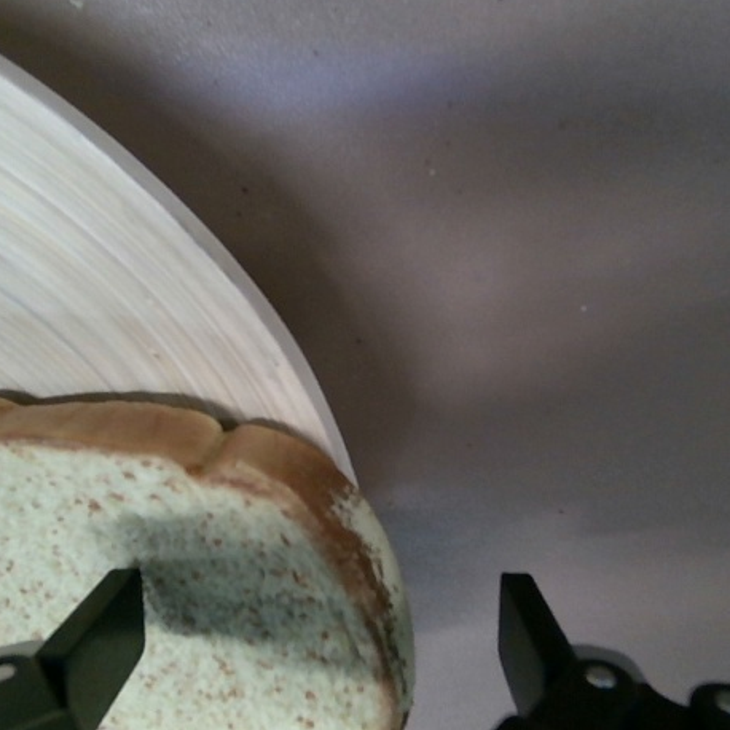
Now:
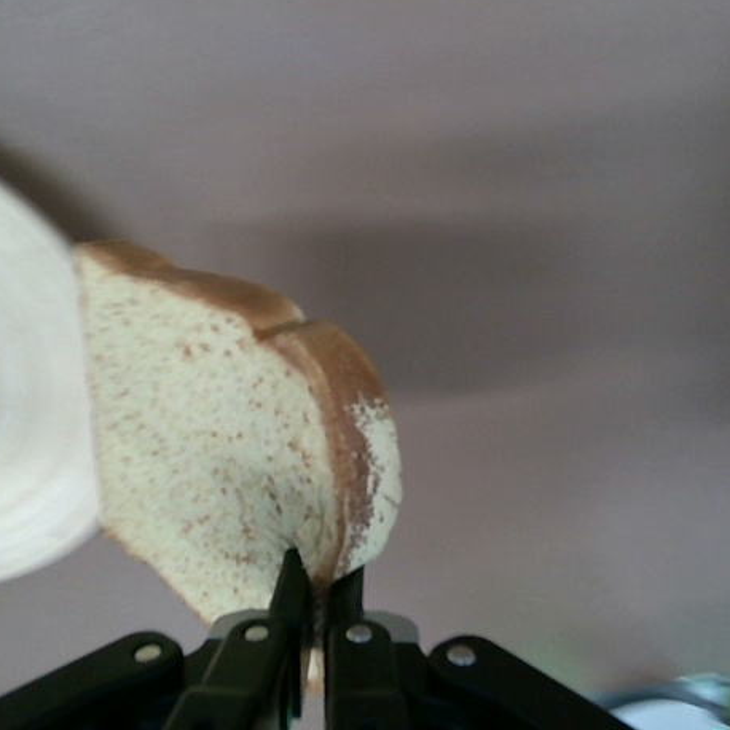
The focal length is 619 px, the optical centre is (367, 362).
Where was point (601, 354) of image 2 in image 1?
out of view
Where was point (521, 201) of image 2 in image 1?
out of view
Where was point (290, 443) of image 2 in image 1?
moved
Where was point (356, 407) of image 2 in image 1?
moved
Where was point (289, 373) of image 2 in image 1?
moved
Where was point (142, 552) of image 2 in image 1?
moved
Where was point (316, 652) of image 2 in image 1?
on the gripper
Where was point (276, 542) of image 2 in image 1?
moved
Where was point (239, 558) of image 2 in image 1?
moved
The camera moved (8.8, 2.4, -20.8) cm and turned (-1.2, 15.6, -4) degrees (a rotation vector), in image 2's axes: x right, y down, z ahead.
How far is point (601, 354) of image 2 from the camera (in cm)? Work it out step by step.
Match in image 1: out of view, so can't triangulate
Depth by eye ≈ 41.3 cm
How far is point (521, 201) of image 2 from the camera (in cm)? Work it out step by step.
Match in image 1: out of view, so can't triangulate
Depth by eye ≈ 36.1 cm
